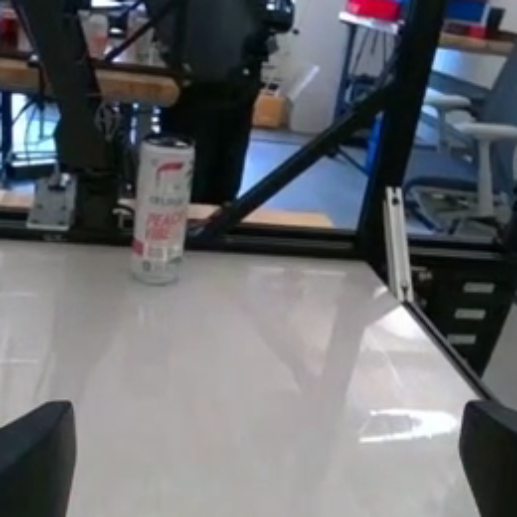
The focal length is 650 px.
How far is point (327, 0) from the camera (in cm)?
519.9
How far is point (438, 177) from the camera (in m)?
3.452
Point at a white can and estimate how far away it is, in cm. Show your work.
Location: (168, 152)
Edges: (154, 283), (169, 135)
Span in the image = sqrt((169 - 154)^2 + (283 - 135)^2) = 149 px
Real span ≈ 17.0 cm
Distance from the camera = focal length * real span / span in the image = 650 * 17.0 / 149 = 74.2 cm
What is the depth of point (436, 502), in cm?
49.1
